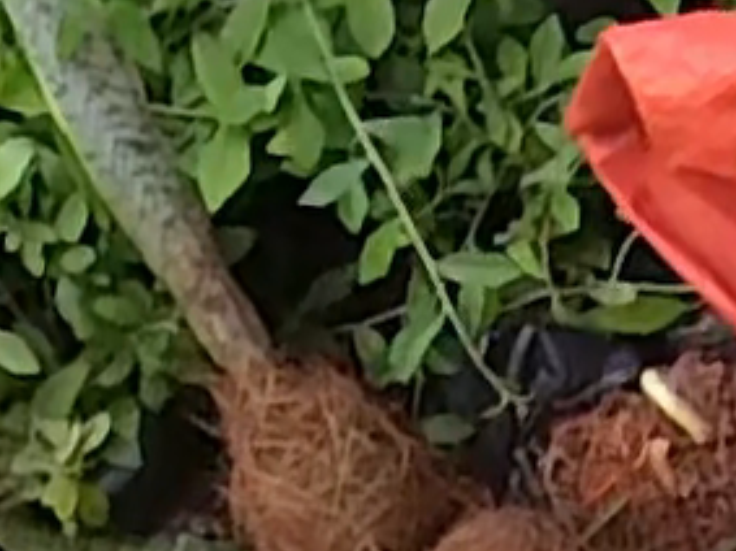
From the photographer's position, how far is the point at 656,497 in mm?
783

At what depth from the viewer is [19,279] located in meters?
0.803

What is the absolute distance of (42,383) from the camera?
813 mm

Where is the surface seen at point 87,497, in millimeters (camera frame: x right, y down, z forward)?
(-131, 104, 811)

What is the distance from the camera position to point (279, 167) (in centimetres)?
79.2

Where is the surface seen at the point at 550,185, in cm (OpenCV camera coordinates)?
(8.4, -4.1, 76.7)

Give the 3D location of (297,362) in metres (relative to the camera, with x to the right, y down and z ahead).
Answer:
(-0.033, 0.041, 0.801)

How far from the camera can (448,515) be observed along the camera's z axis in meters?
0.790

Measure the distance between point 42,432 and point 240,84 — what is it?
193 mm

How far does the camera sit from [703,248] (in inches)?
26.71

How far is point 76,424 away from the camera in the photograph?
80.9 centimetres

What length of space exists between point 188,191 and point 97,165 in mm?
43

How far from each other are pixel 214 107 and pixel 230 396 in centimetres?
13.4

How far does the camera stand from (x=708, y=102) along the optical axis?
1.846ft

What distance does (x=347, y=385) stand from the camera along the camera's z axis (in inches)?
31.96
